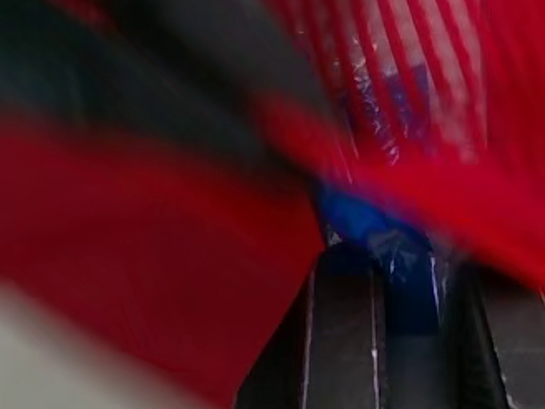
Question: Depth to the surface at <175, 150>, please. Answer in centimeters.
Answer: 7.2

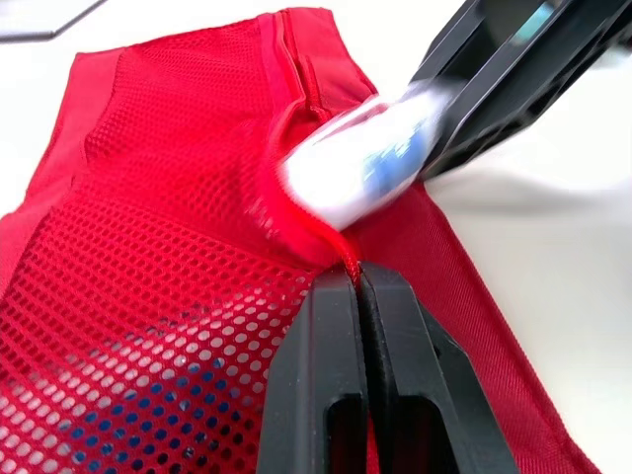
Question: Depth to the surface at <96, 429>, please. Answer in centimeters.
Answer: 9.5

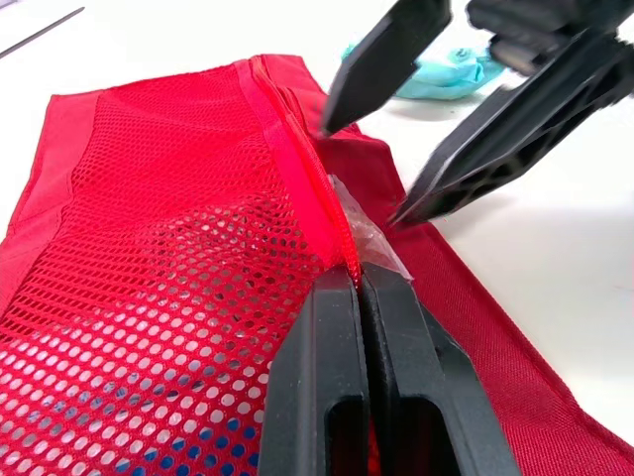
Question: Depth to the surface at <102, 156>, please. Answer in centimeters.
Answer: 20.0

